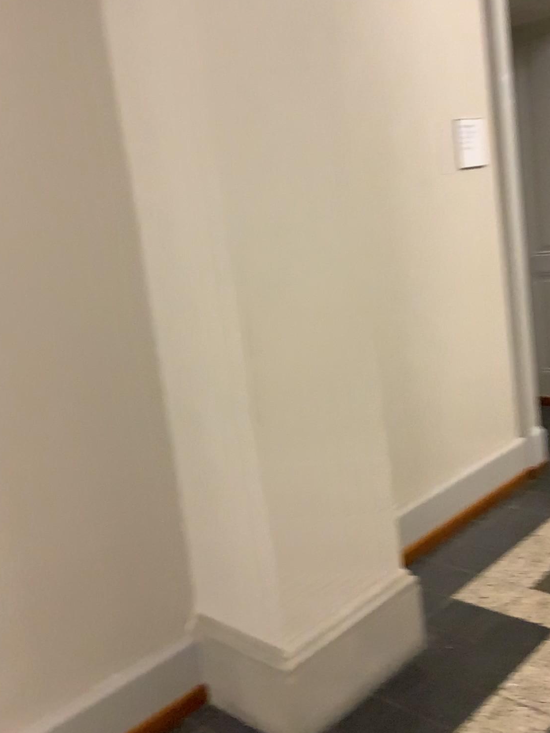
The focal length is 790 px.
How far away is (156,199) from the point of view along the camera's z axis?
2185 mm

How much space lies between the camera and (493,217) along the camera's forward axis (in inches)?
137

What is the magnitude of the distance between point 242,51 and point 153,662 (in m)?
1.70

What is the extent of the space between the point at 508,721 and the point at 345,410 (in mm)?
943

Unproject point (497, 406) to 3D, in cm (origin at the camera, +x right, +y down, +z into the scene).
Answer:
(102, 18, 360)

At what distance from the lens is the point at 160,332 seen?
2.29 m

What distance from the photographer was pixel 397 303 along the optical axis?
279cm

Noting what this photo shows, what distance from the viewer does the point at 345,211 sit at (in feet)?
7.24

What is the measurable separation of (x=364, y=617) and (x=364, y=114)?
1.47m

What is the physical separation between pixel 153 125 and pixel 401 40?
1309 millimetres

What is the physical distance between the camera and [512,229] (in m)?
3.57

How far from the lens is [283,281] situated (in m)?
2.06

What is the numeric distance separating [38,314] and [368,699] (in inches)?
56.6

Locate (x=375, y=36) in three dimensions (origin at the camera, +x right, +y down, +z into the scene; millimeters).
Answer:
(370, -1216, 2821)

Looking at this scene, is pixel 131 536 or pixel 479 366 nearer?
pixel 131 536

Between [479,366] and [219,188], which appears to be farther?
[479,366]

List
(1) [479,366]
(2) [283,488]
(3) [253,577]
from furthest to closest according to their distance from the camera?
(1) [479,366], (3) [253,577], (2) [283,488]

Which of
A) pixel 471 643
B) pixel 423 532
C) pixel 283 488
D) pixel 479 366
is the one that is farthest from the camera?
pixel 479 366

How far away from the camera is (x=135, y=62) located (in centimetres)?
210

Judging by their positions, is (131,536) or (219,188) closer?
(219,188)

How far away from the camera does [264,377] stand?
80.6 inches

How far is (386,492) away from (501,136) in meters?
1.87

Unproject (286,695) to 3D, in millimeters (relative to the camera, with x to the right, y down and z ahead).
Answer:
(33, 906, 2230)
